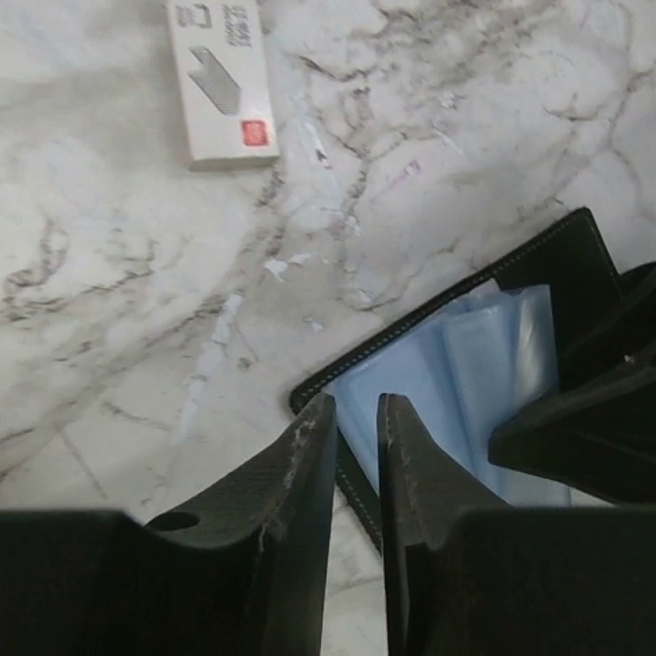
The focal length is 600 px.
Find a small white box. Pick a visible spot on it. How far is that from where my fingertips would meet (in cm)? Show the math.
Where the fingertips would meet: pixel (361, 407), depth: about 14.9 cm
Small white box: pixel (215, 26), depth: about 19.8 cm
Ahead = object depth - fingertip depth = 19.8 - 14.9 = 4.9 cm
Right of the fingertips: about -5.1 cm
Down from the fingertips: about -12.0 cm
Distance = sqrt(ahead^2 + right^2 + down^2) = sqrt(4.9^2 + (-5.1)^2 + (-12.0)^2) = 13.9 cm
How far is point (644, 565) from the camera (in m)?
0.032
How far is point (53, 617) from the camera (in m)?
0.030
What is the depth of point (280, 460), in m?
0.098
